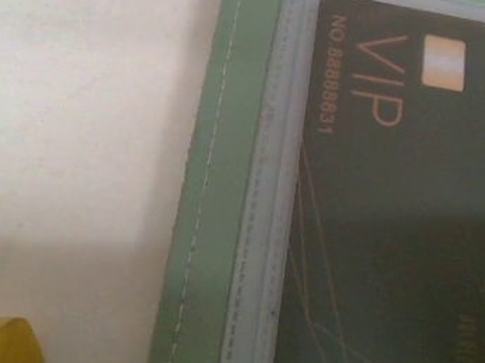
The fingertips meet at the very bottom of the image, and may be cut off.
how much left or right till im lined up with the card holder at [205, 270]
In mm, please. Number only. Count right as positive. -> -18
What's the camera's distance to the card holder at [205, 270] (mm)? Number only. -> 95
